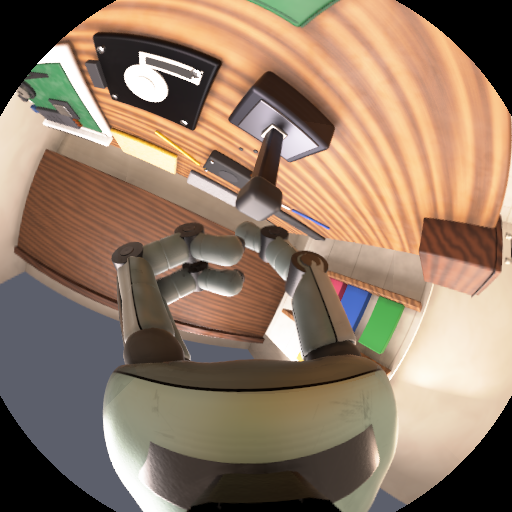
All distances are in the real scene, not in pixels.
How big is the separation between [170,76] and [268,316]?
6.873ft

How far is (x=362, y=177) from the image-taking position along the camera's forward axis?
29.5 cm

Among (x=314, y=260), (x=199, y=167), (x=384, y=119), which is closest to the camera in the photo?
(x=314, y=260)

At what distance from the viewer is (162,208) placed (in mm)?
1272

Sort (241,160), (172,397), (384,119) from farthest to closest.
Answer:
(241,160) > (384,119) > (172,397)

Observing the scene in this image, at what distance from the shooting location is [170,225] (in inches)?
52.39

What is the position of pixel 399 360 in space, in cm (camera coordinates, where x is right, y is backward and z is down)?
(87.9, -68.2, 64.0)

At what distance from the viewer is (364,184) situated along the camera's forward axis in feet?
1.02

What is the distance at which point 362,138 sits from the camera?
200 millimetres

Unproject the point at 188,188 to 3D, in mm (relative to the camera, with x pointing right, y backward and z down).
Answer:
(-701, -1641, -701)

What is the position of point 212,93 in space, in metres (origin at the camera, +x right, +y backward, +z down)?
(-0.079, -0.216, -0.297)

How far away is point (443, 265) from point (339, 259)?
3.947ft

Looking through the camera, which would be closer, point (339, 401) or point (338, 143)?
point (339, 401)

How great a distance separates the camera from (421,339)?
76.0 cm

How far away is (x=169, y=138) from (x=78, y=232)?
1.34 meters

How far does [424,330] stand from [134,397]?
1.54 meters

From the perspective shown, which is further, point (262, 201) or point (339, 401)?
point (262, 201)

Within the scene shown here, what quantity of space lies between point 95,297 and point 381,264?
2339mm

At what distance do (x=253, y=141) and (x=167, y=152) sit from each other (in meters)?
0.40

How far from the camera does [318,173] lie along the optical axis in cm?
36.7

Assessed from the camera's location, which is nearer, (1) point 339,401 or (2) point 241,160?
(1) point 339,401

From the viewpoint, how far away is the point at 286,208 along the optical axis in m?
0.68

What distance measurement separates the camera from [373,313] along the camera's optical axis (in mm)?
869
